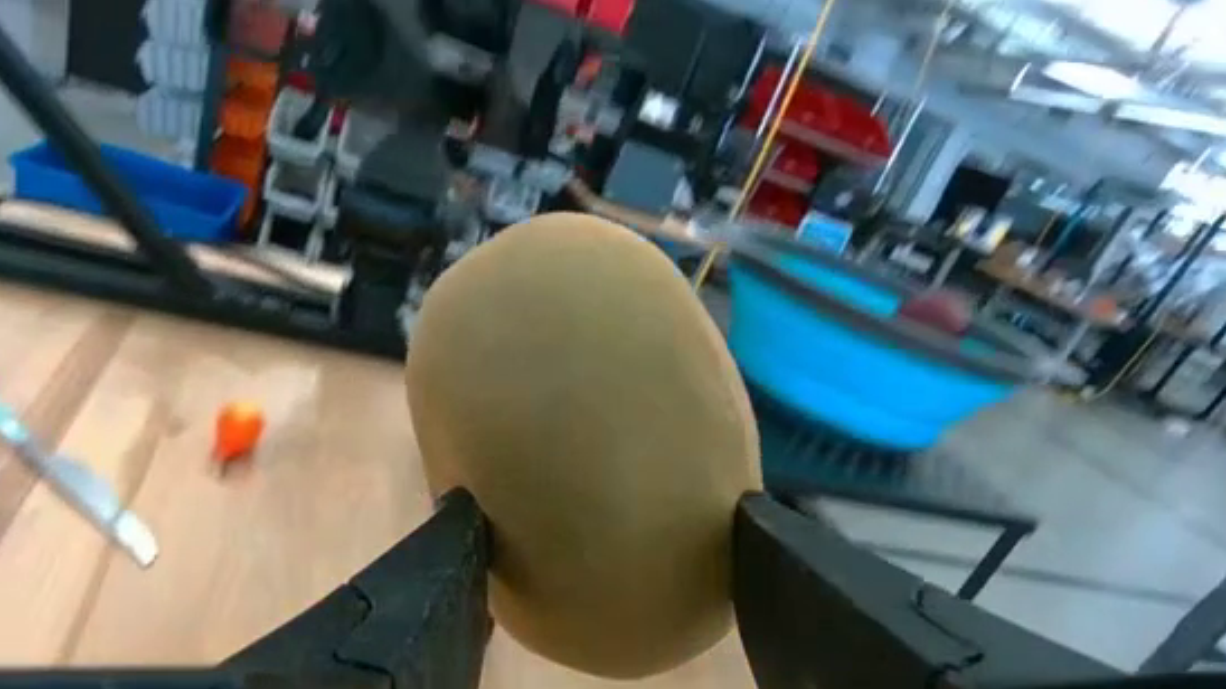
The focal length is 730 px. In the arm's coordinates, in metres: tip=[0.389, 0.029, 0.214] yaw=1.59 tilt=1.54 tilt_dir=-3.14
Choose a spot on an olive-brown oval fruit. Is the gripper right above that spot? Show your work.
Olive-brown oval fruit: pixel (580, 439)
Spot straight below the gripper: (603, 520)
Error right in the picture ≈ -0.009 m
Error up in the picture ≈ -0.007 m (as if seen from straight overhead; perspective puts the point's pixel above the landing spot)
Picture right, in the arm's axes = (cos(yaw), sin(yaw)) = (cos(1.59), sin(1.59)) = (-0.019, 1.000)
Picture up, in the arm's axes = (-sin(yaw), cos(yaw)) = (-1.000, -0.019)
Move = error right × picture right + error up × picture up = -0.009 × (-0.019, 1.000) + (-0.007) × (-1.000, -0.019) = (0.007, -0.009) m
New position = tip + move = (0.389, 0.029) + (0.007, -0.009) = (0.396, 0.020) m
Distance to move = √(0.007² + (-0.009)²) = 0.011 m
Lined up (within 0.02 m)? 0.011 < 0.02, so yes
